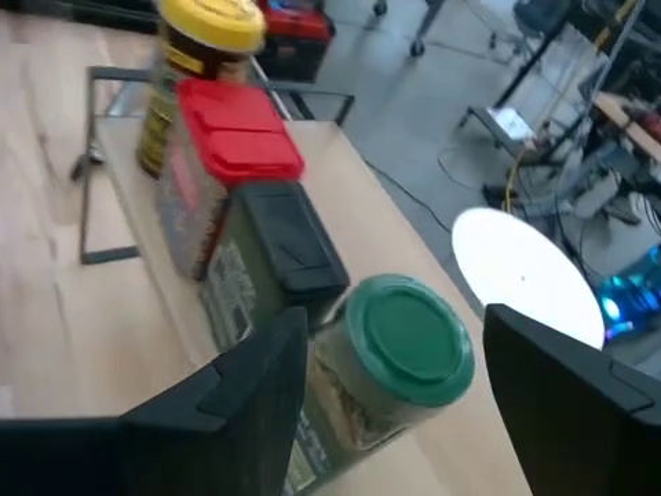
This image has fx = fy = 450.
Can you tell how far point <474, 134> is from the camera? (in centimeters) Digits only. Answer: 298.6
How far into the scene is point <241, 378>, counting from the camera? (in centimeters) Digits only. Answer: 7.0
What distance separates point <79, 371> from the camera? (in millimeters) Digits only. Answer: 333
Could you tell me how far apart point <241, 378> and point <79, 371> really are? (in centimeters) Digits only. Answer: 31.9
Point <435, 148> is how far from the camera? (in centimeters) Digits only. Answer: 263.5
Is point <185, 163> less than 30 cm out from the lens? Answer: Yep
